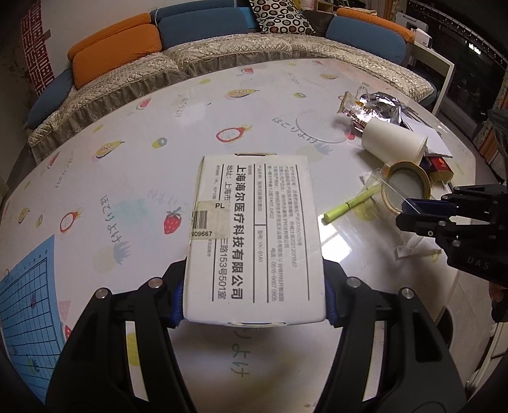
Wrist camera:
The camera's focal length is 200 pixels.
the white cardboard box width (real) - 6.1 centimeters
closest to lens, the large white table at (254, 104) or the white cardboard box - The white cardboard box
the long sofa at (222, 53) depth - 86.3 centimeters
